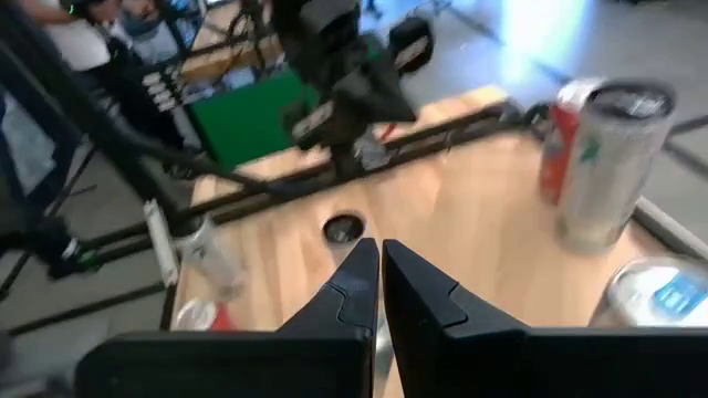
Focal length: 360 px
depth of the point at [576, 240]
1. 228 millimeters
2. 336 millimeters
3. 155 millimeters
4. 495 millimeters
2.
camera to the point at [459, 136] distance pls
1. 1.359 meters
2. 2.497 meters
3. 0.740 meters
3.
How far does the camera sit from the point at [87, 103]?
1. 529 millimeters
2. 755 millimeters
1.
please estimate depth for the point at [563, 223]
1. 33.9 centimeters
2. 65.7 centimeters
1.
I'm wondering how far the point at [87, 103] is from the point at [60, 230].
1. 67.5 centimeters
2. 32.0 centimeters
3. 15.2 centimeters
2.
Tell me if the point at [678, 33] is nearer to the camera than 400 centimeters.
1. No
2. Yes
2.
